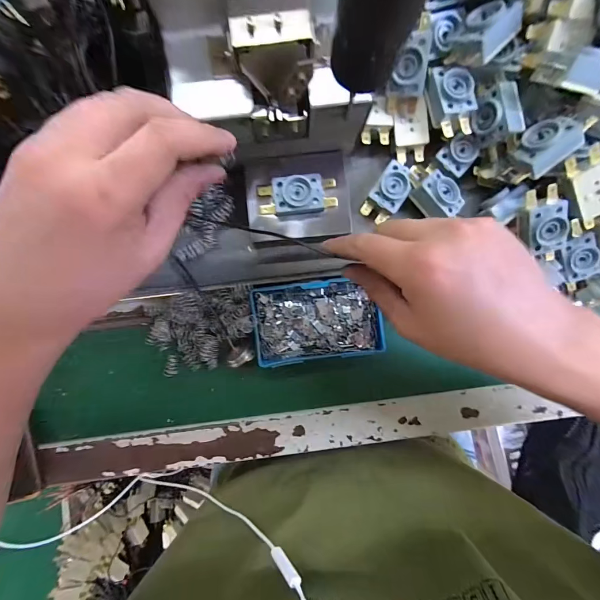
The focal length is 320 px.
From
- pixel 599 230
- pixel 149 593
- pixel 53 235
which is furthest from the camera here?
pixel 599 230

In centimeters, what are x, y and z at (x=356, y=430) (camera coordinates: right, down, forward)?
(5.4, 12.6, 31.0)

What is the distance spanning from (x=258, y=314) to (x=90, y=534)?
2.214 ft

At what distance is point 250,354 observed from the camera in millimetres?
290

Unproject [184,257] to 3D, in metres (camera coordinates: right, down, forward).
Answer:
(-0.096, -0.035, 0.267)

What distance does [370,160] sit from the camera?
0.282 meters

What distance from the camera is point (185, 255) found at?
0.874ft

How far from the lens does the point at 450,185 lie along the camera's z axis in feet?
0.848

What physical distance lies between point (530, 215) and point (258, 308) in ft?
0.747

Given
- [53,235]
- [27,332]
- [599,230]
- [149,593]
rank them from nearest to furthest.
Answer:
[53,235]
[27,332]
[149,593]
[599,230]

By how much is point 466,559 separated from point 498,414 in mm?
131

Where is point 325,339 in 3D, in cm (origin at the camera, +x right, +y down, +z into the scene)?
(2.3, 3.7, 29.8)

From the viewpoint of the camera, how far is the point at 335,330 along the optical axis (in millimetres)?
301

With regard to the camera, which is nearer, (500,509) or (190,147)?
(190,147)

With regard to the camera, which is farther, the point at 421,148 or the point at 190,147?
the point at 421,148

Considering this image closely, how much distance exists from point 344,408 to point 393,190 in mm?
203

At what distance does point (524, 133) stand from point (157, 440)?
1.322ft

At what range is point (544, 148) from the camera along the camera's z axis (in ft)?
0.750

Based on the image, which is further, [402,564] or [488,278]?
[402,564]

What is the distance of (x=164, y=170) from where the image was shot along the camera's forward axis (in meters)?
0.141

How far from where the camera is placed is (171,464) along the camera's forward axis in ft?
1.006

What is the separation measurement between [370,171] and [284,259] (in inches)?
4.27

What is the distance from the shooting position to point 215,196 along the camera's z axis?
266 millimetres
